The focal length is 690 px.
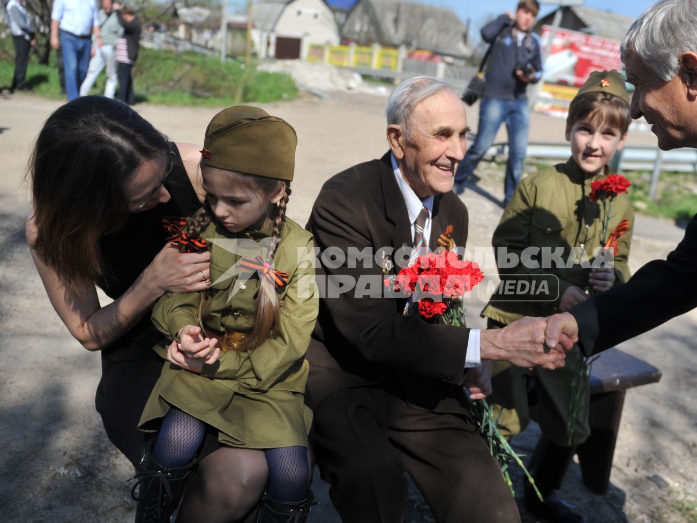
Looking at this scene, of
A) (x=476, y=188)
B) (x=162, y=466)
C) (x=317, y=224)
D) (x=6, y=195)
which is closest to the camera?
(x=162, y=466)

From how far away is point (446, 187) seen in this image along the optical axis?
105 inches

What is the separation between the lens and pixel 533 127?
17.9 meters

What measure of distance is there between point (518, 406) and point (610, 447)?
0.74 m

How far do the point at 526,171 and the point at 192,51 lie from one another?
1176 cm

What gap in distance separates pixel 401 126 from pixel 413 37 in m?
64.2

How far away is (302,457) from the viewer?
2239mm

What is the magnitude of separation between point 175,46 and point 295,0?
150 feet

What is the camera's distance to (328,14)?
65.2 metres

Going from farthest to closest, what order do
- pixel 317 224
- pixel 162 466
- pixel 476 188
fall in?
pixel 476 188 → pixel 317 224 → pixel 162 466

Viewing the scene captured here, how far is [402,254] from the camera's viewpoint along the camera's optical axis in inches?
104

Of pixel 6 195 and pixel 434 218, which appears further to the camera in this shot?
pixel 6 195

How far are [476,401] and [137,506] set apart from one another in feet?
4.24

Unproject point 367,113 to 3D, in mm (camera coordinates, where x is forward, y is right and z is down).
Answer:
(18236, 513, -3881)

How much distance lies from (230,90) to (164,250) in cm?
1460

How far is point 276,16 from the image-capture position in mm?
62046

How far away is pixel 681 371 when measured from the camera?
16.9 ft

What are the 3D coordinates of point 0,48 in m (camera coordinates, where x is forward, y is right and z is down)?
(15.77, -7.51, -4.62)

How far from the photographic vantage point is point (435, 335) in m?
2.47

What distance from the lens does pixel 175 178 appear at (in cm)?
263

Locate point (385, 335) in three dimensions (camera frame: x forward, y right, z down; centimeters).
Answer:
(245, 13, 26)

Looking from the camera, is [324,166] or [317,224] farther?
[324,166]

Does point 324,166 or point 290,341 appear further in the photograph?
point 324,166
